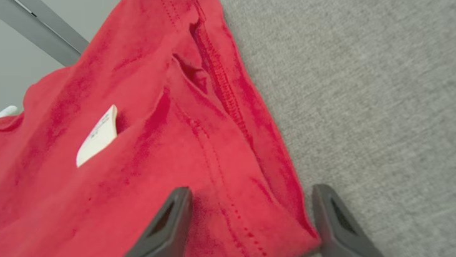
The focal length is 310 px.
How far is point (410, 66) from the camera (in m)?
0.104
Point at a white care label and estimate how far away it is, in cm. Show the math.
Pixel: (100, 136)
Edge pixels: (77, 166), (115, 118)
Size in pixels = sqrt((115 - 77)^2 + (166 - 118)^2) = 61 px
True size ≈ 3.4 cm
Distance from the camera = focal length * true size / size in pixels = 310 * 3.4 / 61 = 17.3 cm
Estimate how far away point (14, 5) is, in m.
0.509
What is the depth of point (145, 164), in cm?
14.0
